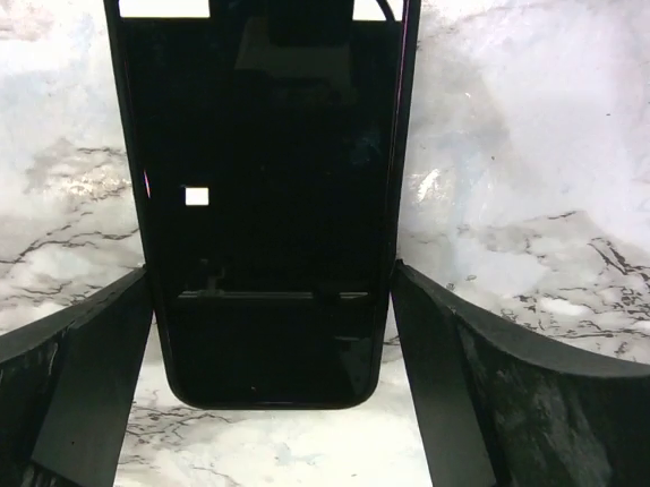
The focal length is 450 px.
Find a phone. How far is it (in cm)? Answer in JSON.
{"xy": [263, 57], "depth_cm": 11.5}
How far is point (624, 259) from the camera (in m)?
0.149
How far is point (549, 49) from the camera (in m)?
0.119
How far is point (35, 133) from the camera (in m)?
0.130
